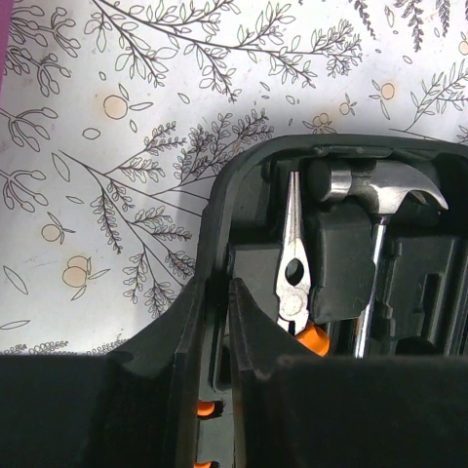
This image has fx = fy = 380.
The hammer at (381, 182) appears at a camera distance of 17.0 cm.
In the photo, the hammer at (381, 182) is found to the right of the gripper.
